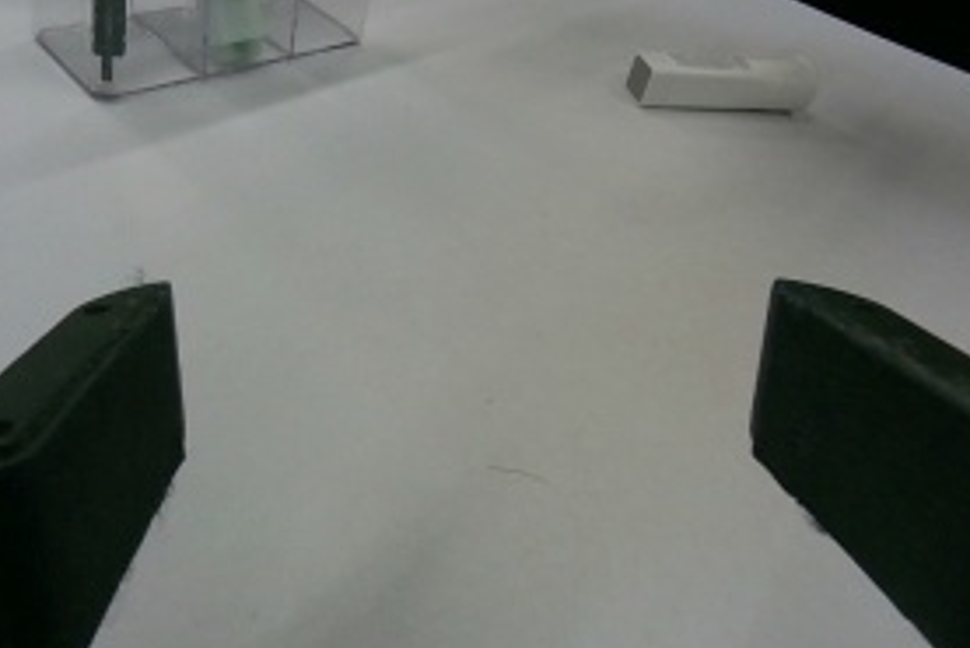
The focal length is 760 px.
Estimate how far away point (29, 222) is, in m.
0.220
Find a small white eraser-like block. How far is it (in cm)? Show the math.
Position in the image: (681, 82)
Endpoints: (628, 79), (814, 85)
Size in pixels = √((814 − 628)² + (85 − 79)²) = 186 px
Actual size ≈ 9.1 cm
Depth = focal length × actual size / size in pixels = 760 × 9.1 / 186 = 37.2 cm
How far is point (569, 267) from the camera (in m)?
0.253
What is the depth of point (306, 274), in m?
0.226
